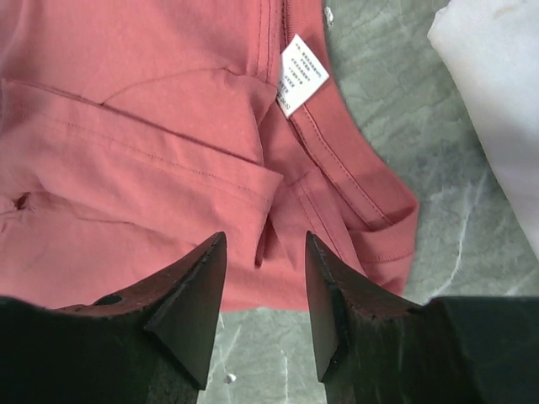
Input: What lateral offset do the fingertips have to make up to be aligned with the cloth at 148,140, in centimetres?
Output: 7.1 centimetres to the left
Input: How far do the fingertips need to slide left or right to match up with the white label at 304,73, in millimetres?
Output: 18 millimetres to the right
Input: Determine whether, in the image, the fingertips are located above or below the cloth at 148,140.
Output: below
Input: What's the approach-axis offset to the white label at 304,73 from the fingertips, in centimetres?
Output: around 7.0 centimetres
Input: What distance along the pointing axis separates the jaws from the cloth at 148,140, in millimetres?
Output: around 70 millimetres
